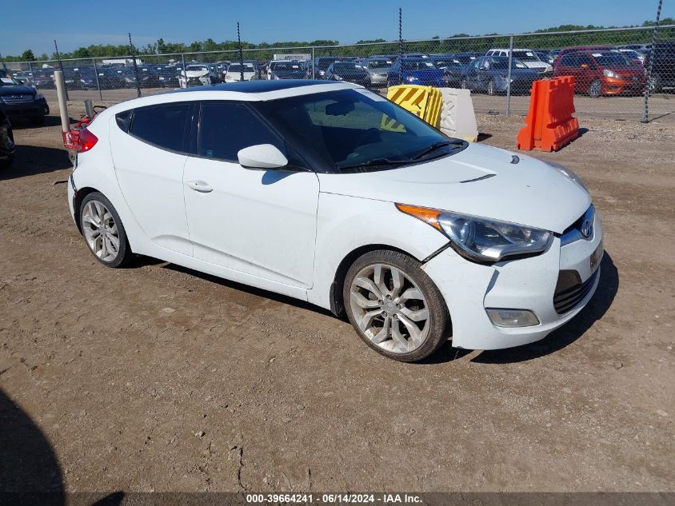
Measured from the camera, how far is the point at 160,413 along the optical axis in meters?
3.26

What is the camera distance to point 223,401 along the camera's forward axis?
10.9 feet

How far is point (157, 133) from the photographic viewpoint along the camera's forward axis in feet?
15.4

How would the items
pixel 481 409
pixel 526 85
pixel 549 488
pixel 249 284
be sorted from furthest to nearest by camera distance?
pixel 526 85 > pixel 249 284 > pixel 481 409 > pixel 549 488

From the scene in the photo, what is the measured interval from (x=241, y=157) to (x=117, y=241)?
6.63ft

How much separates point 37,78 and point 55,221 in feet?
88.4

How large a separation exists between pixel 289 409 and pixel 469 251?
1324mm

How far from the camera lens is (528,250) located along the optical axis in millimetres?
3189

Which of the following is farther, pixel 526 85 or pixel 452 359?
pixel 526 85

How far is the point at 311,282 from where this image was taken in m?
3.88

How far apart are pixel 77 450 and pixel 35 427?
1.26 ft

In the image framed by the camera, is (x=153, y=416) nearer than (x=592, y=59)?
Yes

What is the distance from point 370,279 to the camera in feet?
11.8

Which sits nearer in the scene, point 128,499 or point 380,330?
point 128,499

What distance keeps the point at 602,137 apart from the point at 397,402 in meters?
9.96

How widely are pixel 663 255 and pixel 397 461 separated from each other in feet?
11.9

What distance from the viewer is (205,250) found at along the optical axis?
14.6ft

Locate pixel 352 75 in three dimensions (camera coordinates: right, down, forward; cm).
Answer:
(49, -582, 1905)

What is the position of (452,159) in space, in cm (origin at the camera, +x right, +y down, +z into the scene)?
(82, -67, 413)

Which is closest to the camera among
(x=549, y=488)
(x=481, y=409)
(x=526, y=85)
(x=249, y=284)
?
(x=549, y=488)

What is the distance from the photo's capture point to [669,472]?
2622mm

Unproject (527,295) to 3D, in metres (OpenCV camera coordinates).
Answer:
(1.05, 0.23, 3.22)

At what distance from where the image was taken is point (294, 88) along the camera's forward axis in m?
4.49
